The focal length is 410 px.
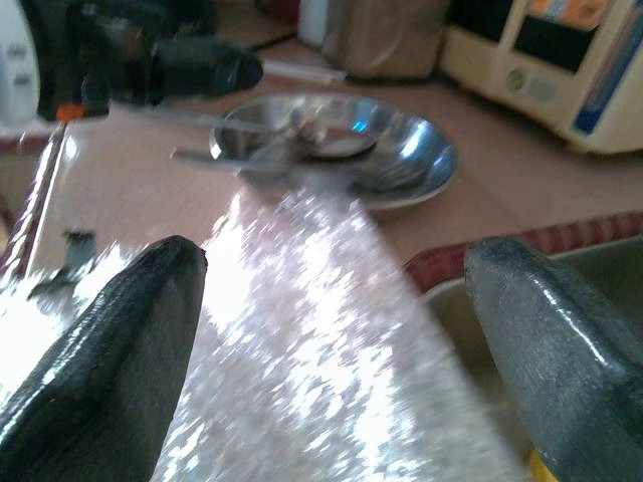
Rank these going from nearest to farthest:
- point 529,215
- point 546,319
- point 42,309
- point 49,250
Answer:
point 546,319, point 42,309, point 49,250, point 529,215

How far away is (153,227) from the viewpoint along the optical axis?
0.233 metres

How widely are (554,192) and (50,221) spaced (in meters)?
0.339

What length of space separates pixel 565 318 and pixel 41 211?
0.897ft

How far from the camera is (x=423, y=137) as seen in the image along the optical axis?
0.315 meters

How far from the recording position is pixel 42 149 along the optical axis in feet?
1.006

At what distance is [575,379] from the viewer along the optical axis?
62 millimetres

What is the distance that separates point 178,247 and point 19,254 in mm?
174

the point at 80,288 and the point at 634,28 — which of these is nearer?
the point at 80,288

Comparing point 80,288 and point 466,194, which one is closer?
point 80,288

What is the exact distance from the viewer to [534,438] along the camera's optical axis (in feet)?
0.239

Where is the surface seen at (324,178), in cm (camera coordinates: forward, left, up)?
(28.6, -0.2, 4.0)

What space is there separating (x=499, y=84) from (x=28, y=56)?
0.388 metres

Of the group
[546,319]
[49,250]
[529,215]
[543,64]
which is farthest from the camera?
[543,64]

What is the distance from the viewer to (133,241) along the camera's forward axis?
22.1 cm

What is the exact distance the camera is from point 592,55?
31.1 cm

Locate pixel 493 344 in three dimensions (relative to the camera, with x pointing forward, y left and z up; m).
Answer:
(0.086, -0.037, -0.024)

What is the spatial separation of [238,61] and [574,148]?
0.299 meters

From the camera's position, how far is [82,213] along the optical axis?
0.242 m

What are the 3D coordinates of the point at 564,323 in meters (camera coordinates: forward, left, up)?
(0.064, -0.039, -0.014)

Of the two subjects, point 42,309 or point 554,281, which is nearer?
point 554,281

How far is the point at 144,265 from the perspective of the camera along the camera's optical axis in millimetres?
76

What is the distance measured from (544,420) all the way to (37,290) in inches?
7.77
